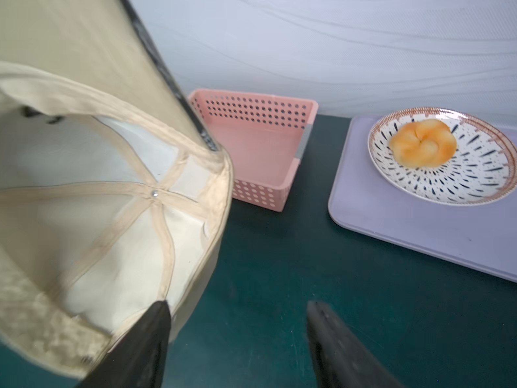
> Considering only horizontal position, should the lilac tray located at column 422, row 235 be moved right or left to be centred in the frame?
left
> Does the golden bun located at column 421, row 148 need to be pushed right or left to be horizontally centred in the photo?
left
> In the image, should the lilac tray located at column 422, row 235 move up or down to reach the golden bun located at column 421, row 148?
up
